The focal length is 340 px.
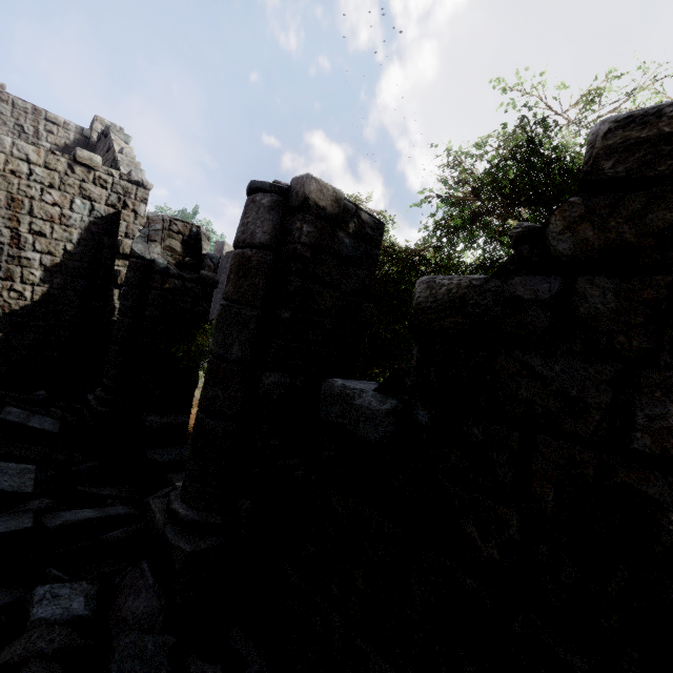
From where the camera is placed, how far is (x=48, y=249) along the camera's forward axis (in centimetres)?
984

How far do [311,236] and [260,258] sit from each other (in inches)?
23.2

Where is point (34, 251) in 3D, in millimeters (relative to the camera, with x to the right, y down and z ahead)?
(-8647, -2421, 9625)

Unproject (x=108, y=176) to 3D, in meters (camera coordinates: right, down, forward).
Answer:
(-7.14, -5.03, 10.55)

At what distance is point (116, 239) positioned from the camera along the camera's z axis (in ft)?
34.5

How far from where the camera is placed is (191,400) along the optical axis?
7.63 m

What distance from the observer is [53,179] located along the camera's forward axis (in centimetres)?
968

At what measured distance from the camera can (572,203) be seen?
198 centimetres

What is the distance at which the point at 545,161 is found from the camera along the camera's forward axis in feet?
10.9

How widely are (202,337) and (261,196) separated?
4066 millimetres

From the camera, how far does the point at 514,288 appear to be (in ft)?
7.02

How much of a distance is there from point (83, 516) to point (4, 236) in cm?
943

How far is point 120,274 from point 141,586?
8958 millimetres

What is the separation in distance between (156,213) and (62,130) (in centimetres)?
1498

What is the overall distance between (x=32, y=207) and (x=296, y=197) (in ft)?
33.9

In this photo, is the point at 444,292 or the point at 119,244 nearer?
the point at 444,292

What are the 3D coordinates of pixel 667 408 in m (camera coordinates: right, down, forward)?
(1.57, 0.34, 1.60)

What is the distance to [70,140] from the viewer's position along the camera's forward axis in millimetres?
16844

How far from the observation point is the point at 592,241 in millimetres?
1890
